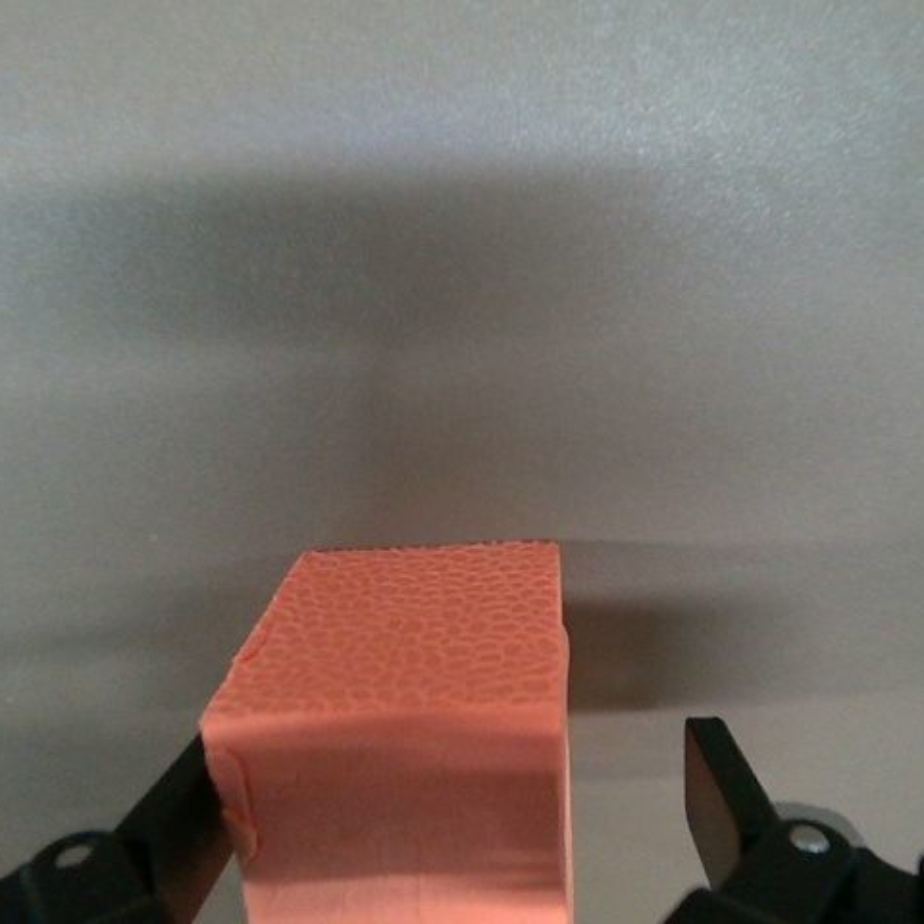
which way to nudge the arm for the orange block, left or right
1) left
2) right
1
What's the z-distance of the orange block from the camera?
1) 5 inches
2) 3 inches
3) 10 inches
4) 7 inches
1
